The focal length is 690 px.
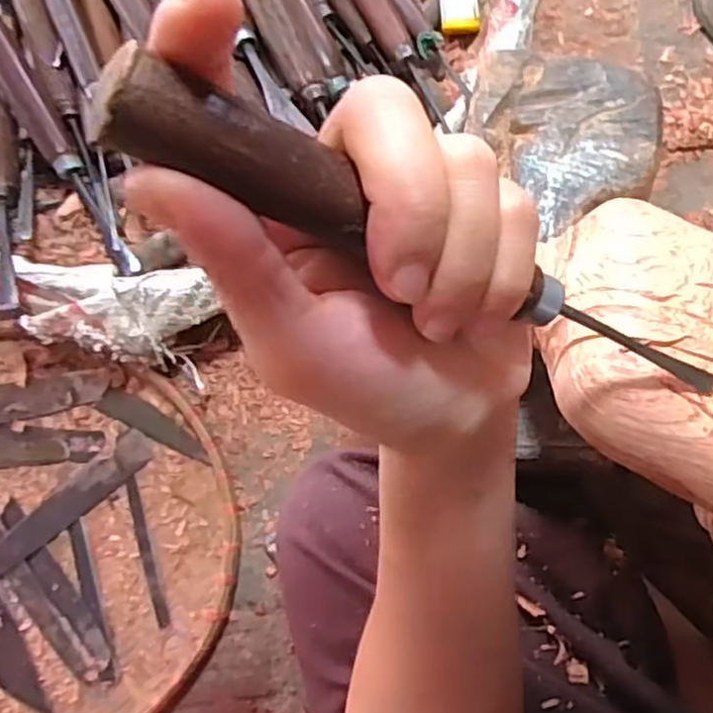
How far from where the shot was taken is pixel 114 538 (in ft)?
1.674

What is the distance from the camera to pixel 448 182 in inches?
6.13

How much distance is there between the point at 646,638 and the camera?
32.7 centimetres

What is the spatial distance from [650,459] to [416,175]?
0.137m

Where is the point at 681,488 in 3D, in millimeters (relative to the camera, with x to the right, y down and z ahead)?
(115, 47, 225)

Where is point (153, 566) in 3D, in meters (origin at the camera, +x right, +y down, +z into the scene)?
(-0.131, 0.145, 0.500)

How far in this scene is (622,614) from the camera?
0.321 metres

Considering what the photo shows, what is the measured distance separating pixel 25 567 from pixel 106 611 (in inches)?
2.52

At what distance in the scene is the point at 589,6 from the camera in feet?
1.664

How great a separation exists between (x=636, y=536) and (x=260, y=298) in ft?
1.163

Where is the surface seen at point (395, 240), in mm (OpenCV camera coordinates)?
(10, -25, 154)

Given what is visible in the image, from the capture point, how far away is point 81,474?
1.690 ft

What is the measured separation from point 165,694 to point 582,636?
28.4 cm

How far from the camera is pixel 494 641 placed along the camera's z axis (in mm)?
249

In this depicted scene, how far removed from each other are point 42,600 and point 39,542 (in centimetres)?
3.9

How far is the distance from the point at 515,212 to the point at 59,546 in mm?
452

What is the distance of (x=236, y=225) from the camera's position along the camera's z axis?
6.14 inches

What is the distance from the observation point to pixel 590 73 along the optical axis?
1.082 feet
